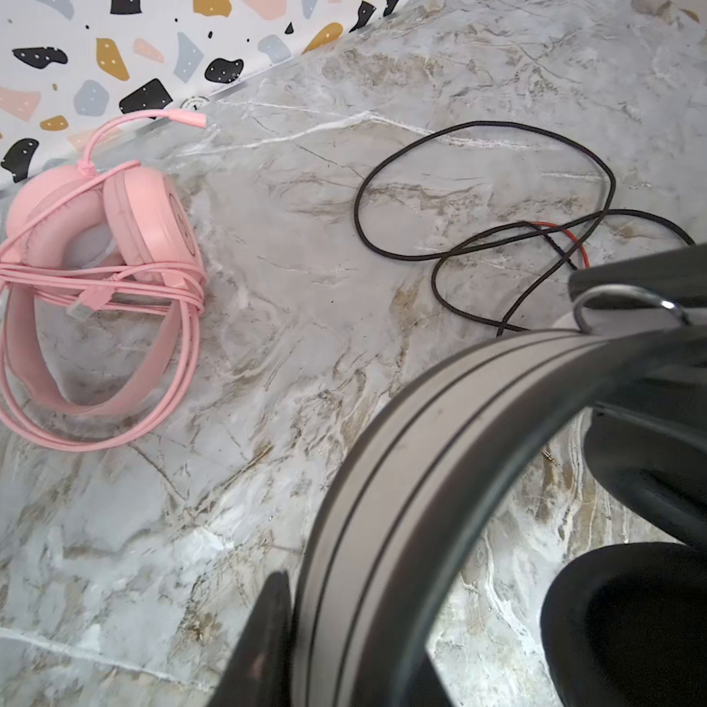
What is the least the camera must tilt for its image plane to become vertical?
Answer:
about 68 deg
